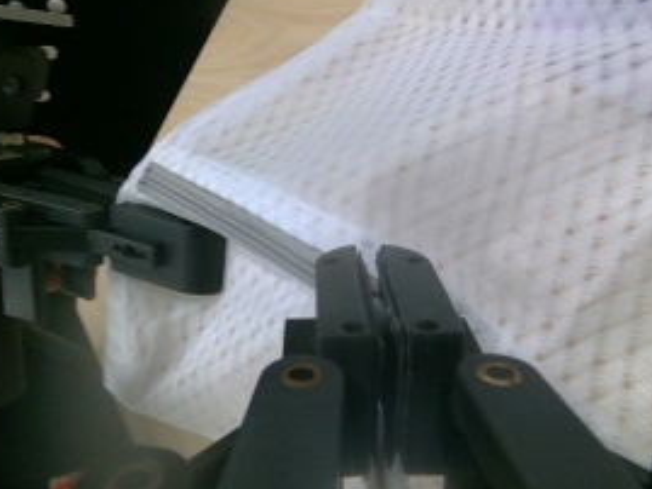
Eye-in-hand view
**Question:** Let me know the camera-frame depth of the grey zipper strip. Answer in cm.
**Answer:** Its depth is about 15.3cm.

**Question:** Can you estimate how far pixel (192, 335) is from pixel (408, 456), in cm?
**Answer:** Roughly 10.5cm in a straight line.

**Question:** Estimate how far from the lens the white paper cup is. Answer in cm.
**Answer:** I can't tell, because I don't see any white paper cup.

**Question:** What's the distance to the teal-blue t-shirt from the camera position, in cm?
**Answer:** I can't spot any teal-blue t-shirt.

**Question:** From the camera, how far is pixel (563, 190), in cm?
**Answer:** About 14.5cm from the camera.

